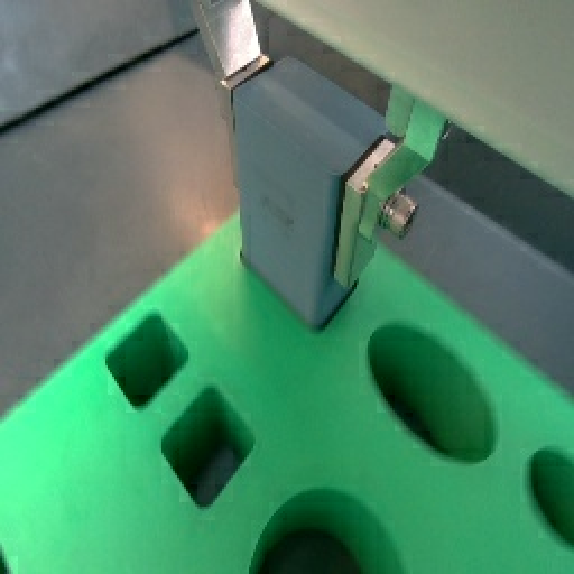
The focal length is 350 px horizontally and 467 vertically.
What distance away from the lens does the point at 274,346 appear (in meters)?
0.153

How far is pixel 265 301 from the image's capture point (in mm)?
165

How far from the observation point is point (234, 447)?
0.167 m

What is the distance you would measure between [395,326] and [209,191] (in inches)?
6.77

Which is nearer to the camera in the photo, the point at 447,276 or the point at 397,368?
the point at 397,368

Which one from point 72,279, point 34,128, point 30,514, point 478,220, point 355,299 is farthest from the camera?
point 34,128

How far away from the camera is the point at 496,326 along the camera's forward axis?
226mm

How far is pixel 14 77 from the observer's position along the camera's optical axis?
0.306m

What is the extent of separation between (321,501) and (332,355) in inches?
1.74

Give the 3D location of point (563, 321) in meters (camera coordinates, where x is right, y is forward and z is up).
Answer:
(0.188, 0.230, -0.017)

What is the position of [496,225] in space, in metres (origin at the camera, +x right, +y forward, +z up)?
(0.168, 0.270, 0.036)

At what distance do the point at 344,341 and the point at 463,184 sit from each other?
184 mm

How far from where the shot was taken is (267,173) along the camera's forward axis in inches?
5.12

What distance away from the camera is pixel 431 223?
0.887ft

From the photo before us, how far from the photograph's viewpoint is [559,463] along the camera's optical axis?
0.139 meters

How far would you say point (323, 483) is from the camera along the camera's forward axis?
0.127 metres

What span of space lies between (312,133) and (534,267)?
223mm

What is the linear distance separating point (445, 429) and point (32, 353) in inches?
9.07

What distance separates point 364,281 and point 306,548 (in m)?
0.097

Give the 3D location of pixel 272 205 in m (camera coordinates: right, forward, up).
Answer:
(-0.003, 0.136, 0.024)

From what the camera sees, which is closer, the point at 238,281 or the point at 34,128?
the point at 238,281

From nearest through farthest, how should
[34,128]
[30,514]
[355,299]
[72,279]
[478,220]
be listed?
[30,514] < [355,299] < [72,279] < [478,220] < [34,128]

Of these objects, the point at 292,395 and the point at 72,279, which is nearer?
the point at 292,395
